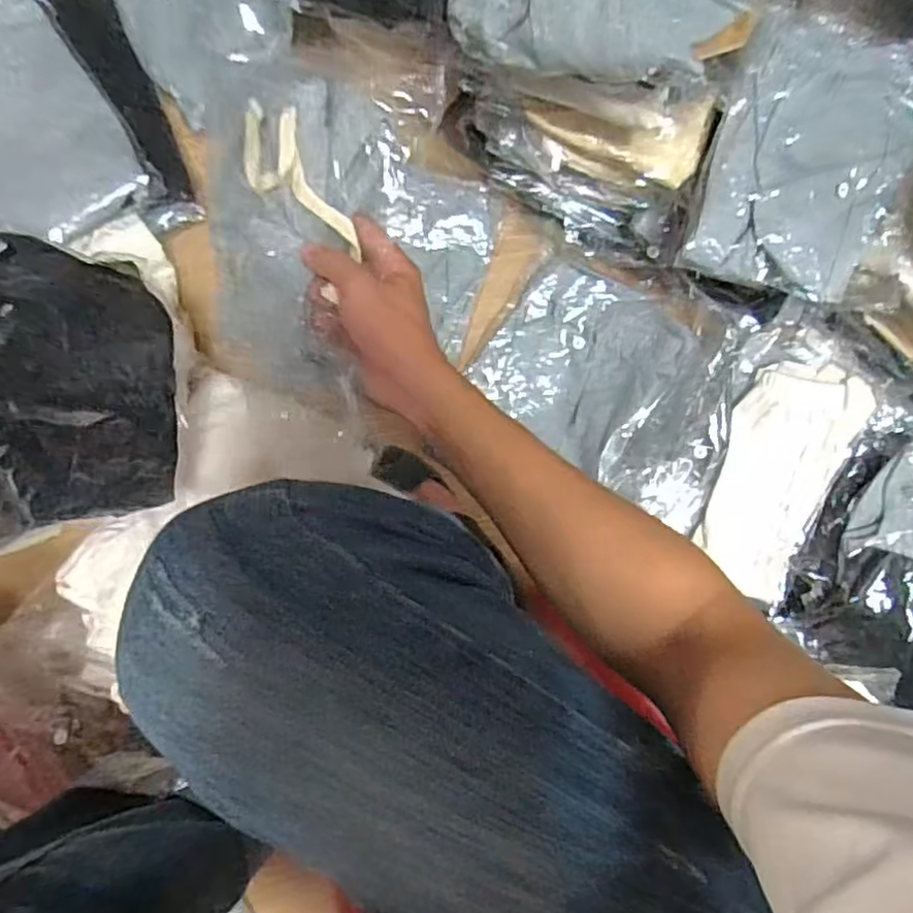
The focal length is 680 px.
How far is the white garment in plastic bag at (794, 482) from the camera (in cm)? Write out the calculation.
Edges: (832, 365), (729, 578)
Real size ≈ 24.4 cm
Apparent size = √((832 - 729)² + (578 - 365)²) = 237 px
Depth = focal length × real size / apparent size = 680 × 24.4 / 237 = 70.0 cm
